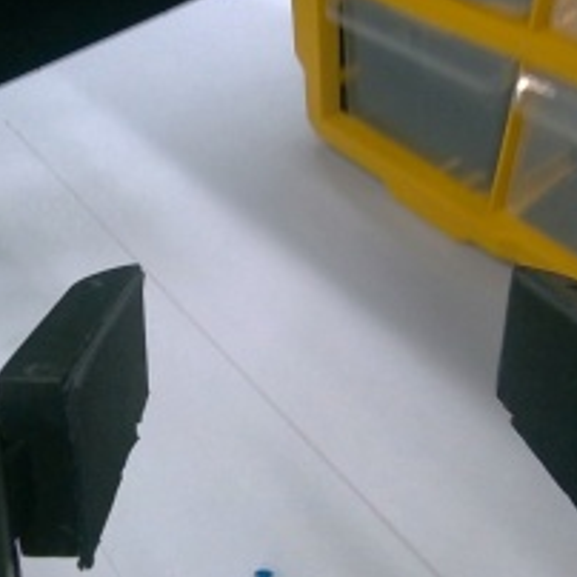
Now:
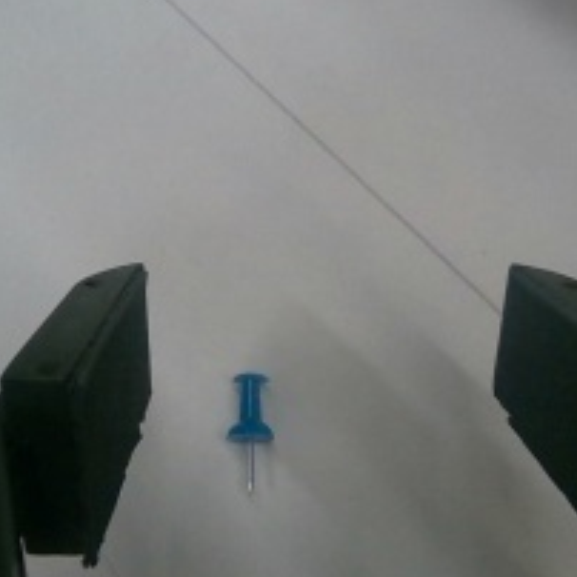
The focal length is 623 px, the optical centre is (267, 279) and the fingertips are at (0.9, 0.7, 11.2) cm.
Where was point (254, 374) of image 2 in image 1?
[267, 570]
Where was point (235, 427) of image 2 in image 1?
out of view
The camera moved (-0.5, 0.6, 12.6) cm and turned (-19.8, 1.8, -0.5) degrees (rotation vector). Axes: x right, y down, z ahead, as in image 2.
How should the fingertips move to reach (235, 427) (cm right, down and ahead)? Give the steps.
Match in image 1: out of view, so can't triangulate
Estimated depth ≈ 12.1 cm
Right of the camera = (x - centre x) * depth / focal length = (235 - 267) * 12.1 / 623 = -0.6 cm
Down from the camera = (y - centre y) * depth / focal length = (427 - 279) * 12.1 / 623 = 2.9 cm
From the fingertips = (right, down, depth) - fingertips = (-0.6, 2.9, 12.1) - (0.9, 0.7, 11.2) = (-1.5, 2.2, 0.9) cm
If I closed now, would that point be between the fingertips? no
